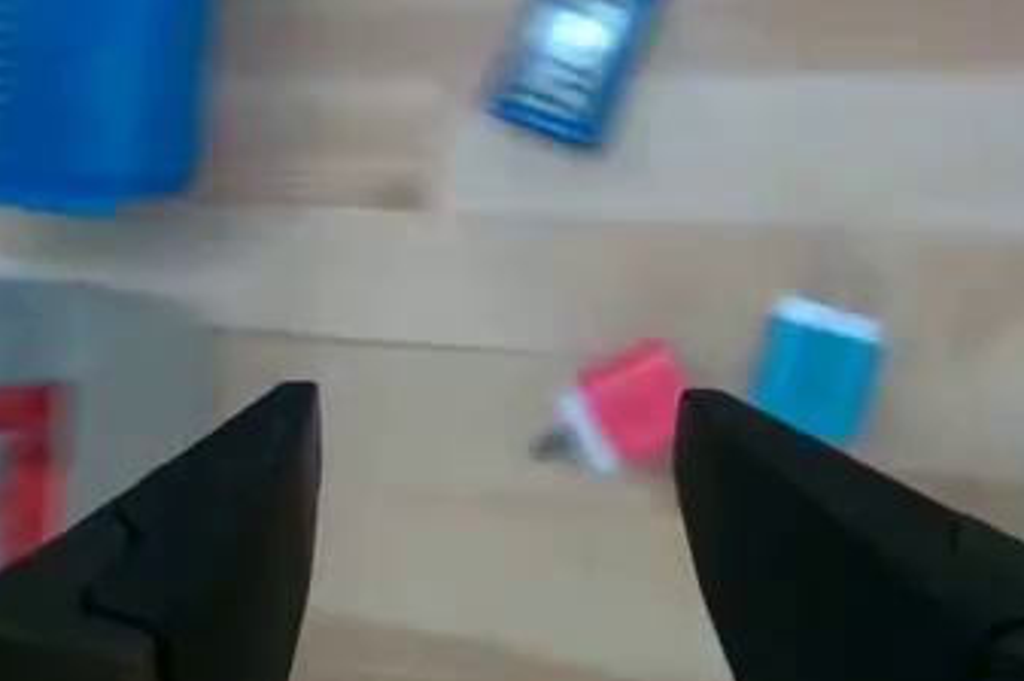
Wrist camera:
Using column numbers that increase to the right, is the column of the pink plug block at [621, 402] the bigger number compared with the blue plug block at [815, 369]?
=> no
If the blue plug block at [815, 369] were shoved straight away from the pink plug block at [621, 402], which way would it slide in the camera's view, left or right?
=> right
